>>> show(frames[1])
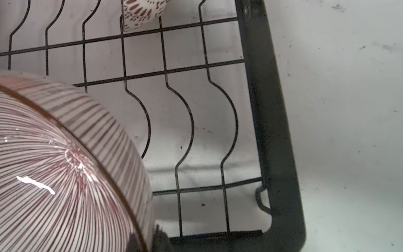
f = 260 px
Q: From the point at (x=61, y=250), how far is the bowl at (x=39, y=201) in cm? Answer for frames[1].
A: They're about 3cm apart.
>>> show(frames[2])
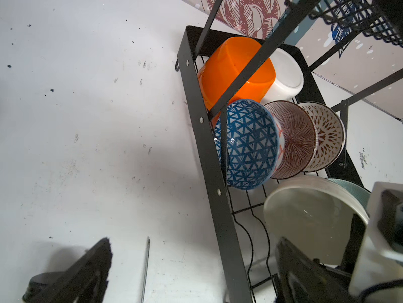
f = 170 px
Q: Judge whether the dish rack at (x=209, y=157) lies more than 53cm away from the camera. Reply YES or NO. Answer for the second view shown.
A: NO.
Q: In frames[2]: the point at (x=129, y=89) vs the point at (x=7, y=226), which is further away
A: Farther: the point at (x=129, y=89)
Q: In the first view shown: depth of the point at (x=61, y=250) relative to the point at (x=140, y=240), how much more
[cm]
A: Around 5cm, I think.
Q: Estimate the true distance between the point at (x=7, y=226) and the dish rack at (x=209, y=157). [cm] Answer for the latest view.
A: 24cm
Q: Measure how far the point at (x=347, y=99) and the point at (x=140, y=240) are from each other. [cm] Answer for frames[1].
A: It's about 23cm.
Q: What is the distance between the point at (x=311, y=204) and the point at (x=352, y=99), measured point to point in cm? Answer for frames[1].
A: I get 9cm.
